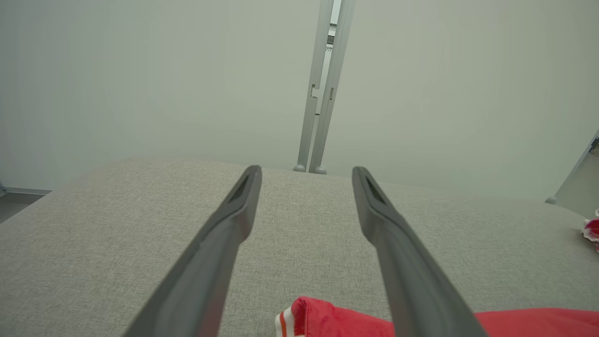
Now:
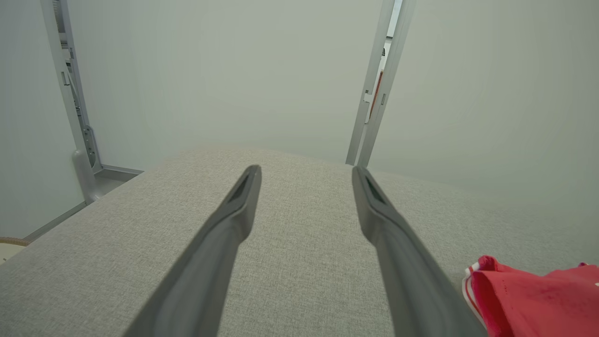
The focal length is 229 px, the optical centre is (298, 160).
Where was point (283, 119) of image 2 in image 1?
[223, 120]
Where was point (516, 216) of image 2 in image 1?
[470, 217]
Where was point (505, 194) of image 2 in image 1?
[453, 183]
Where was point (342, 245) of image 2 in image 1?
[277, 300]
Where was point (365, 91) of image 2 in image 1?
[311, 85]
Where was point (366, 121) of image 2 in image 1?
[315, 118]
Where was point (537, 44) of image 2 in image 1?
[480, 33]
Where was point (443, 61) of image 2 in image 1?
[389, 51]
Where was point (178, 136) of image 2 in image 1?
[96, 146]
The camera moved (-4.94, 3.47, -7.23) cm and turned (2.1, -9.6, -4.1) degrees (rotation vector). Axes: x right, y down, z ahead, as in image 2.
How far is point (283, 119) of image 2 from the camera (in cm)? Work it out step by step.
Match in image 1: (223, 120)
Lens distortion: small
Without the rotation = (223, 120) rotated by (-2.1, 9.6, 4.1) degrees = (266, 126)
Parallax in x = 266 - 283 = -17 px
Pixels from centre = 266 - 298 = -32 px
Depth = (focal length * move right - pixels from centre * move ahead) / parallax = (229 * (-4.94) - (-32) * (-7.23)) / (-17) = (-1131.26 - 231.36) / (-17) = -1362.62 / (-17) = 80.2 cm
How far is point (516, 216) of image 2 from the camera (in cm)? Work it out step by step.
Match in image 1: (470, 217)
Lens distortion: too large to triangulate
Estimated depth ~ 40.3 cm
